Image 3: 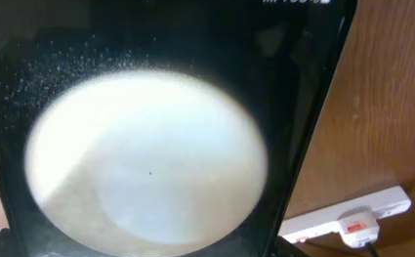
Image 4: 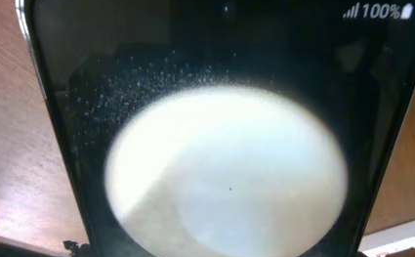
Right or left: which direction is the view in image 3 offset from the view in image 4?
right

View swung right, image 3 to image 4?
no

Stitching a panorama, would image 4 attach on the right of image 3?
no

